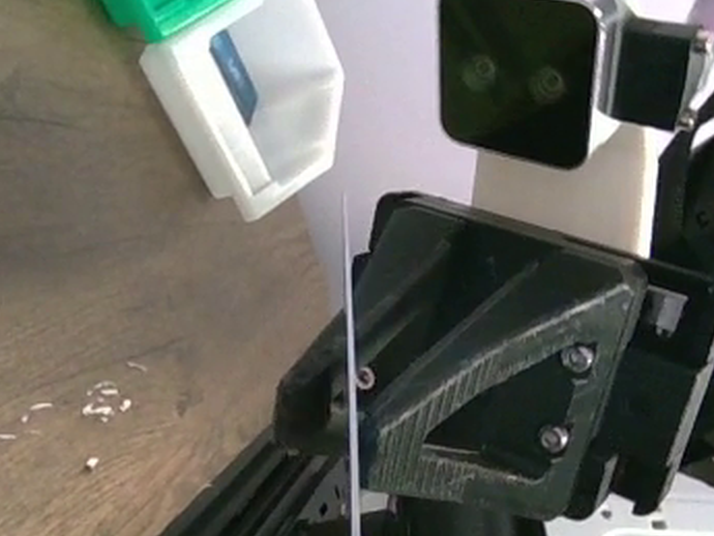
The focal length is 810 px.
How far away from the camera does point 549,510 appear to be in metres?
0.19

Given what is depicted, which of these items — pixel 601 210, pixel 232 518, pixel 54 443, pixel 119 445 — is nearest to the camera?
pixel 601 210

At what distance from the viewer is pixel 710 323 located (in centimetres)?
19.7

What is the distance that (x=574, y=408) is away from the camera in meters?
0.19

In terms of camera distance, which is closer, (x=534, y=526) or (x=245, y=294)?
(x=534, y=526)

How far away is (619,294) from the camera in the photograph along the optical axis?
0.18 meters

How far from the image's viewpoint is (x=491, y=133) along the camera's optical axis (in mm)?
209

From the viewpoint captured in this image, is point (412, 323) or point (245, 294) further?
point (245, 294)

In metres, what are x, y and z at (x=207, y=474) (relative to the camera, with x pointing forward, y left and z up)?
(0.425, 0.080, -0.111)

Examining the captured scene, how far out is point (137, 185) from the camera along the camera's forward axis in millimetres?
444

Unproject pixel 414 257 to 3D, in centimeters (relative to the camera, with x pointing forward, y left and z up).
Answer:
(20.0, -1.4, 0.2)

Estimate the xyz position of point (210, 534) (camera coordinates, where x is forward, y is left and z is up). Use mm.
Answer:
(409, 76, -138)

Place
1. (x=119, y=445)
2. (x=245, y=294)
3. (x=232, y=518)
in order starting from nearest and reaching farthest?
(x=119, y=445) → (x=232, y=518) → (x=245, y=294)

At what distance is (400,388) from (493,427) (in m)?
0.05

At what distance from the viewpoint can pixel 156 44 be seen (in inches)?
18.18

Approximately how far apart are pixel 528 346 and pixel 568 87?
0.06 metres

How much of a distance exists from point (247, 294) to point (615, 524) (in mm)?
271

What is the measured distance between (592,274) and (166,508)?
26.8 centimetres

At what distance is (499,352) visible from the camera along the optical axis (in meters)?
0.17

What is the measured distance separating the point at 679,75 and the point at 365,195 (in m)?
0.58

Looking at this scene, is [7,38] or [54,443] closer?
[54,443]

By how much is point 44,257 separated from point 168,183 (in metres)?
0.14

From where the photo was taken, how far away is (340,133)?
0.76 m
